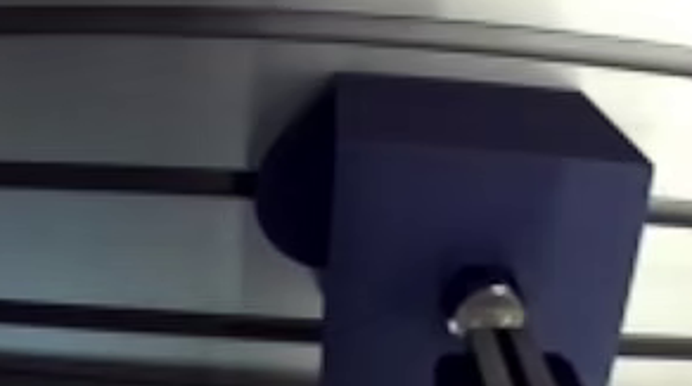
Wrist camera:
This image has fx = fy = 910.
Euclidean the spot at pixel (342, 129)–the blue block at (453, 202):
3.0 centimetres
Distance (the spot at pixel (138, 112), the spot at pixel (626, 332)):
17.4 centimetres
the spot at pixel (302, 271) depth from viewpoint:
28.6 centimetres
